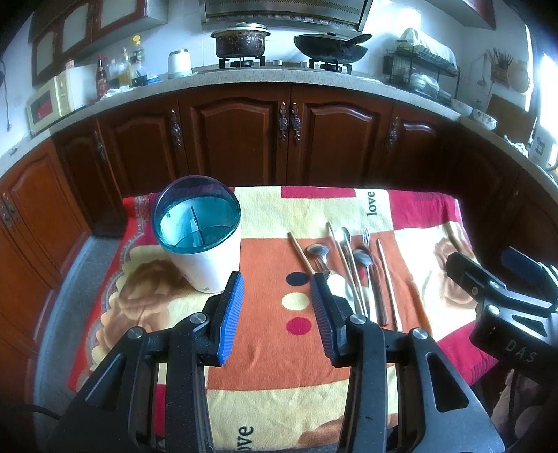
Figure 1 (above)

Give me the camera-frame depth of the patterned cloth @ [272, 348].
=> 0.255m.
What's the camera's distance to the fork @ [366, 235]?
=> 0.406m.
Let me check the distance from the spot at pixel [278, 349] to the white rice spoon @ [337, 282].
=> 0.141m.
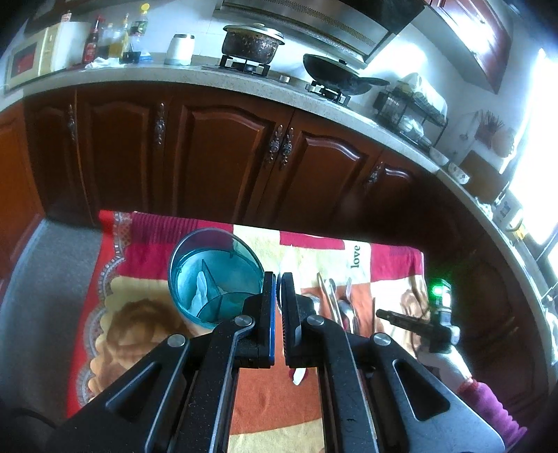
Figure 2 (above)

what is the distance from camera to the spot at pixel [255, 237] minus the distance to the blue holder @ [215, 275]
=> 0.125m.
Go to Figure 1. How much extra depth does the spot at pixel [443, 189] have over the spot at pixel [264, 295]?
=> 0.560m.
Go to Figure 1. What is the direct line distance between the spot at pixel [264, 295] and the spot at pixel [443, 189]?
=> 1.112m.
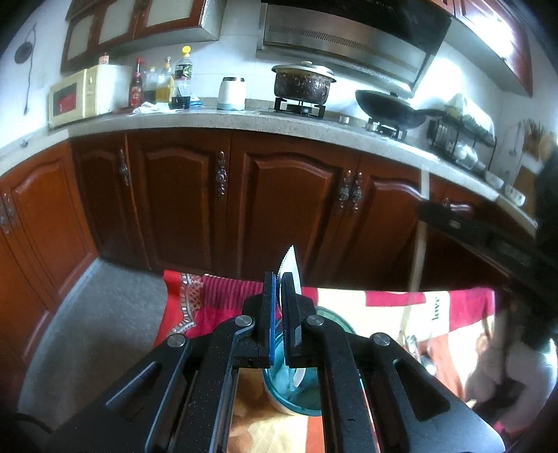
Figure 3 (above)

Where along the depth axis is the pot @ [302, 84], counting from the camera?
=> 0.630m.
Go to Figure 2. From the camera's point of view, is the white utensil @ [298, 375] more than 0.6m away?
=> No.
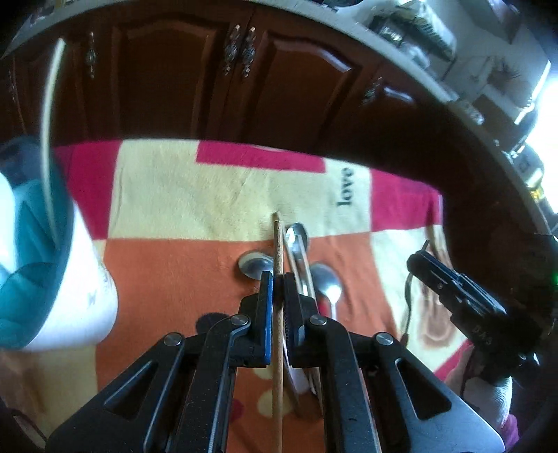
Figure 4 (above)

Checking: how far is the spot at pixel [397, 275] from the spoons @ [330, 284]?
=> 0.135m.
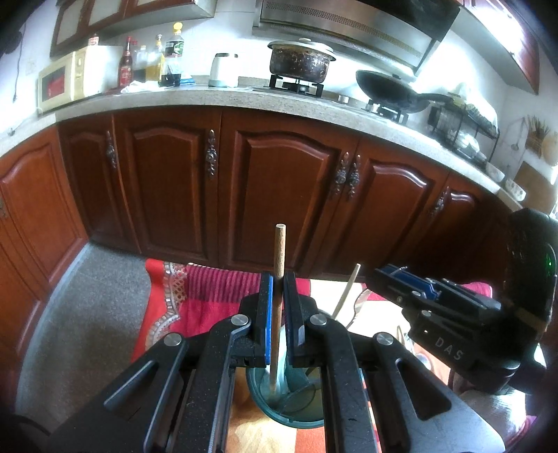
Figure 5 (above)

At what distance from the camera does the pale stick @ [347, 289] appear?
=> 0.181m.
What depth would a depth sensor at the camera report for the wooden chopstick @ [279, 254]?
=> 0.113m.
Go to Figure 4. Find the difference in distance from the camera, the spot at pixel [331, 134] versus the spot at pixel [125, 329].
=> 0.551m.
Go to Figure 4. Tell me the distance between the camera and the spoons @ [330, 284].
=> 0.236m.
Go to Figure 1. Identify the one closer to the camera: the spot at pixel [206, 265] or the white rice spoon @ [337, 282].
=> The spot at pixel [206, 265].
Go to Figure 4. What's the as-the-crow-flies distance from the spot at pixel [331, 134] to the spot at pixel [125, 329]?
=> 0.774m.
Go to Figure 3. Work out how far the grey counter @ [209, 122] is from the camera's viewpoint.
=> 0.551m.
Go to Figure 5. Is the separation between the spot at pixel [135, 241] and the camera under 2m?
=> Yes.
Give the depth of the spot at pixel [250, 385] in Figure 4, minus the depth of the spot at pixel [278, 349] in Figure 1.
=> -0.097m.
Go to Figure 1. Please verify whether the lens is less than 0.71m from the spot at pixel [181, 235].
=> Yes.
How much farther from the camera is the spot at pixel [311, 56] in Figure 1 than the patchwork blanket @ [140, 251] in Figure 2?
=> 0.375m.
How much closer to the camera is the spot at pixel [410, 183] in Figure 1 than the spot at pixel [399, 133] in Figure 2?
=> 0.152m.
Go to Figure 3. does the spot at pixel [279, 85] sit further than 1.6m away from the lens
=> No.
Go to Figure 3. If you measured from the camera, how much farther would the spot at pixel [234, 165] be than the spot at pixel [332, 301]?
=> 0.288m.
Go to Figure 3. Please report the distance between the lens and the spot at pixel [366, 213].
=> 0.713m.
